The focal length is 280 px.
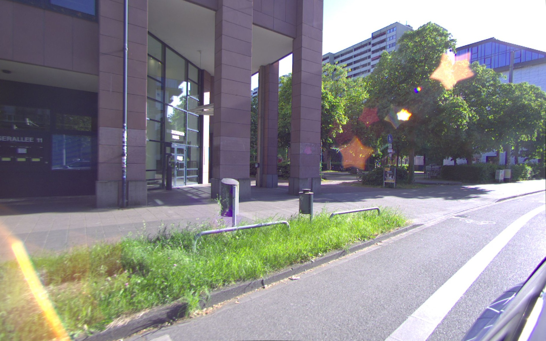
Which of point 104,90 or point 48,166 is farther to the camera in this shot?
point 48,166

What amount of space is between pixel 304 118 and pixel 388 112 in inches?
298

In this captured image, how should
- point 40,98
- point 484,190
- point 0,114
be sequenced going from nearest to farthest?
point 40,98, point 0,114, point 484,190

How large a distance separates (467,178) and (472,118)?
7356 millimetres

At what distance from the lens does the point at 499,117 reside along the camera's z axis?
24.6 metres

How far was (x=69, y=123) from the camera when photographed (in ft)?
39.4

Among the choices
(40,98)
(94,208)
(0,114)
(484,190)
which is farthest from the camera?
(484,190)

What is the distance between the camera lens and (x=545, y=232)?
673cm

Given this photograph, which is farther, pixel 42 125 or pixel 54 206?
pixel 42 125

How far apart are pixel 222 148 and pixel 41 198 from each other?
6106 mm

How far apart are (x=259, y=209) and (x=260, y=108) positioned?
29.2 ft

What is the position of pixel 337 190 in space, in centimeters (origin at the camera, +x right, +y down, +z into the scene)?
(345, 114, 1435)

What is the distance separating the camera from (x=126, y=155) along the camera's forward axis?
325 inches

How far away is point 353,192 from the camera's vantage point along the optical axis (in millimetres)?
13642

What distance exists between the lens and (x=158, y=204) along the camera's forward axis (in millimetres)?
8717

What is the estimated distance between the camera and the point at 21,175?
30.7ft

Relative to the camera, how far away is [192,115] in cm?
1731

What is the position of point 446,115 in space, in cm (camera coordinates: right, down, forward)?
(1042, -295, 1658)

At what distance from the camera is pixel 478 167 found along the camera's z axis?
78.9 ft

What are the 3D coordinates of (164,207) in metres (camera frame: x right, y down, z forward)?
(-3.08, 1.14, 8.28)

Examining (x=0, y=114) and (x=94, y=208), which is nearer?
(x=94, y=208)

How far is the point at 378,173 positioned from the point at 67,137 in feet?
57.7

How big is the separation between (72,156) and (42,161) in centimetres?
86
